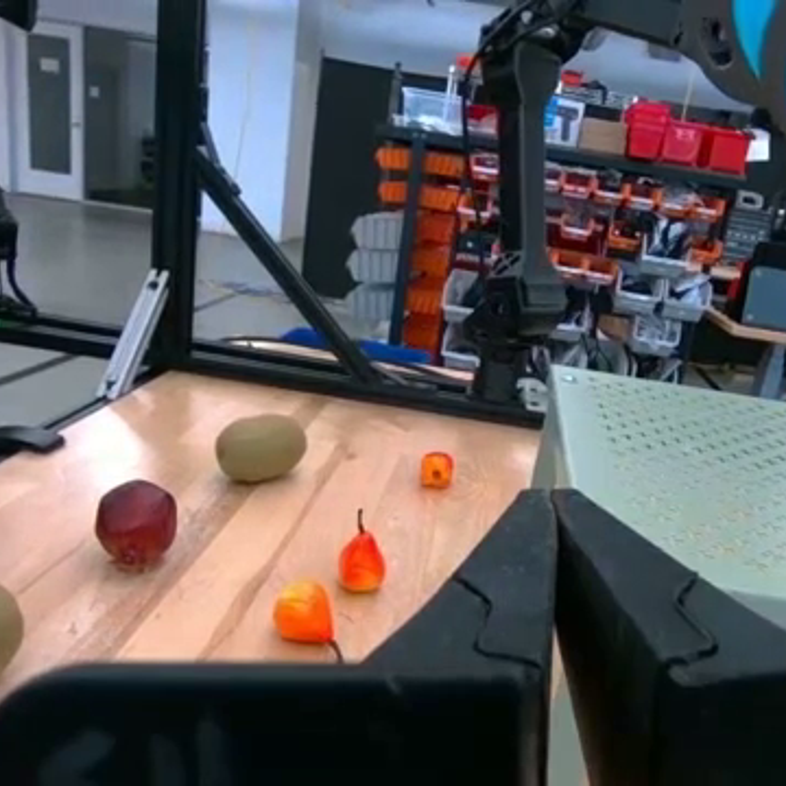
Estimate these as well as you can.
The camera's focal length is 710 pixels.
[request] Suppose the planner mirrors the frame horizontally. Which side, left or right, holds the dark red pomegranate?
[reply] right
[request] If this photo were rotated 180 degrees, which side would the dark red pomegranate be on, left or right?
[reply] right
